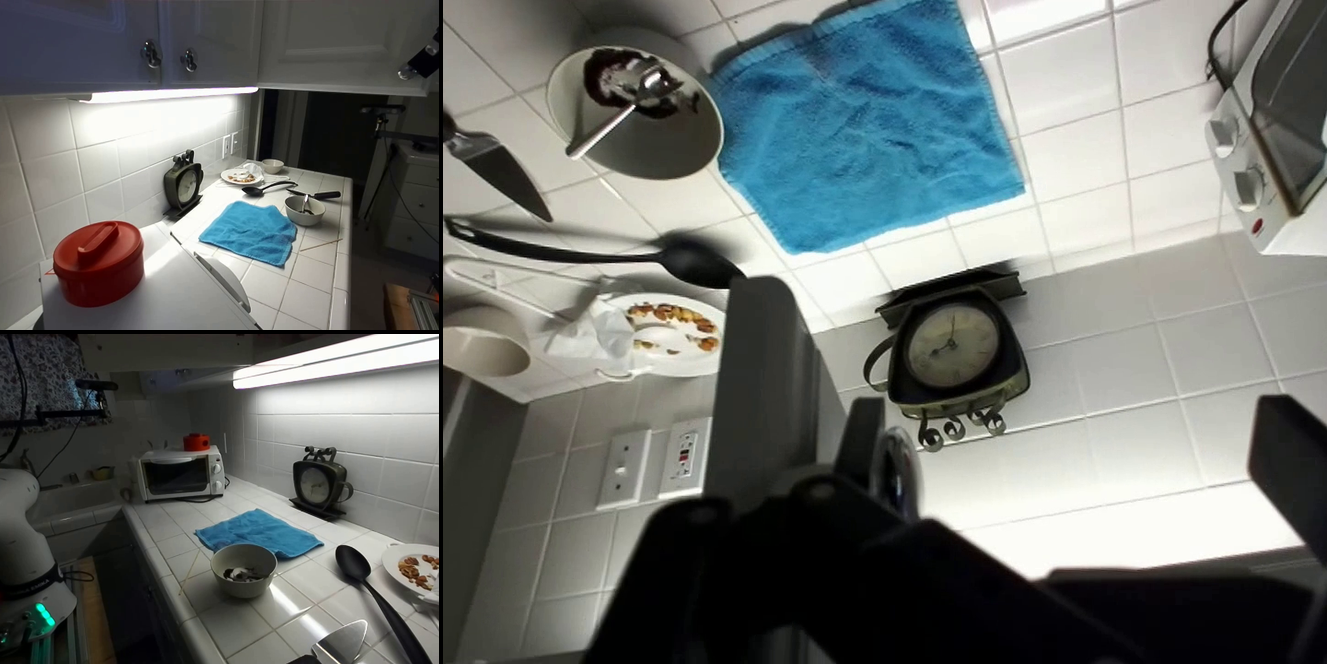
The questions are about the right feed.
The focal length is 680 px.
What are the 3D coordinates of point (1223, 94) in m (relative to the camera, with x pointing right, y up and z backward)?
(0.356, 0.250, -0.685)

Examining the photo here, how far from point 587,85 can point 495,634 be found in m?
0.733

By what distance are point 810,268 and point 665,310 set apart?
20.5cm

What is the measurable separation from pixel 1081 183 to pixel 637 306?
591mm

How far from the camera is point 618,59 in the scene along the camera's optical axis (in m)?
0.635

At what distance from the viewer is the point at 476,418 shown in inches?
46.74

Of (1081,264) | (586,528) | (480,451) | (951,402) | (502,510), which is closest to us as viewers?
(951,402)

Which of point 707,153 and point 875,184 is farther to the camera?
point 875,184

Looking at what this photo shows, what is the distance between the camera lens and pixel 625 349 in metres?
0.925

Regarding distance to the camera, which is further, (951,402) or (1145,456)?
(951,402)

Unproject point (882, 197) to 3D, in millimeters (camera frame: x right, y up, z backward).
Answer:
(-3, 156, -791)

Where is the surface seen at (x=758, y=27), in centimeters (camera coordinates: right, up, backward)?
(-11.2, 27.2, -62.1)

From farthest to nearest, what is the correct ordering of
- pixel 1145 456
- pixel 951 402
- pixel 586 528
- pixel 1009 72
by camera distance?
pixel 586 528 > pixel 951 402 > pixel 1145 456 > pixel 1009 72

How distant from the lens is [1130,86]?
2.218ft

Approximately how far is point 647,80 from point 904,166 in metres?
0.265

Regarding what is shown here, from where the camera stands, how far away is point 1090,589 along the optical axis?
9.1 cm

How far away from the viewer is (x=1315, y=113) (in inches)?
20.92

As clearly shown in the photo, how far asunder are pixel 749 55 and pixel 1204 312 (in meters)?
0.600

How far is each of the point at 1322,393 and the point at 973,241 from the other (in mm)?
444

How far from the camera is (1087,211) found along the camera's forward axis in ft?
2.717

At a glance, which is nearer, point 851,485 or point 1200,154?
point 851,485

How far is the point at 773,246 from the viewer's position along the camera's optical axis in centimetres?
86.7

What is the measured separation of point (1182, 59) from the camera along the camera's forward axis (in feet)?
2.131
